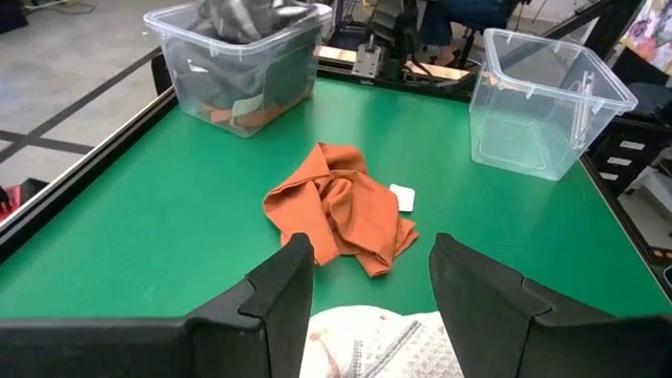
[request] depth of pixel column 202, row 46
Roughly is fine.
[reply] 45 centimetres
[request] So how far is pixel column 364, row 233 from pixel column 59, row 99? Roughly is fine.
[reply] 257 centimetres
[request] Quick one: depth of pixel column 59, row 99? Roughly is fine.
[reply] 212 centimetres
[request] How far into the scene is pixel column 442, row 38, counting from the camera? Roughly is fine.
[reply] 217 centimetres
[request] distance from camera to pixel column 364, row 233? Roughly is fine.
[reply] 39 centimetres
[request] How far does the camera sit from pixel column 410, row 216? Roughly is fine.
[reply] 46 centimetres
